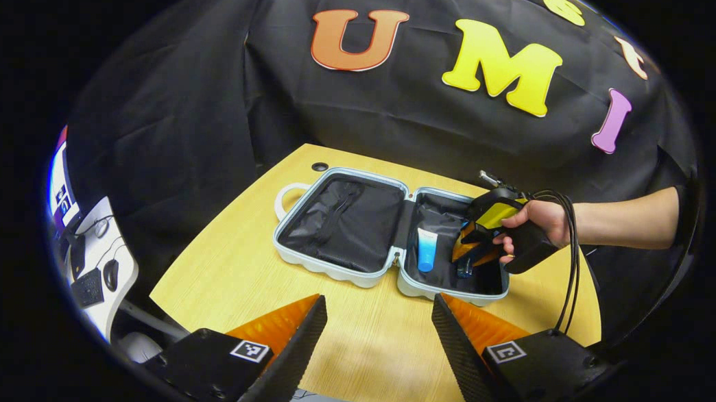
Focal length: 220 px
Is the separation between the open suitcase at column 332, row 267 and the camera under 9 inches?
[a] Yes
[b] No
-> [b]
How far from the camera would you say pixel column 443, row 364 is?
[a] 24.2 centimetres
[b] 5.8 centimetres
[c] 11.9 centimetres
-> [a]
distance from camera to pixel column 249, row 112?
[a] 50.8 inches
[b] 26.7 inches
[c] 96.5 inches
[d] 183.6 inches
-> [b]
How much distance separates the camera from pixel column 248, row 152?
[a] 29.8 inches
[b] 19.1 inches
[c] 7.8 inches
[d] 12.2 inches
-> [a]
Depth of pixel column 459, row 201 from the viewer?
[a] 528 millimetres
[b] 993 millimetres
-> [a]
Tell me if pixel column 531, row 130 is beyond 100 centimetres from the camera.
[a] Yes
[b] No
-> [b]
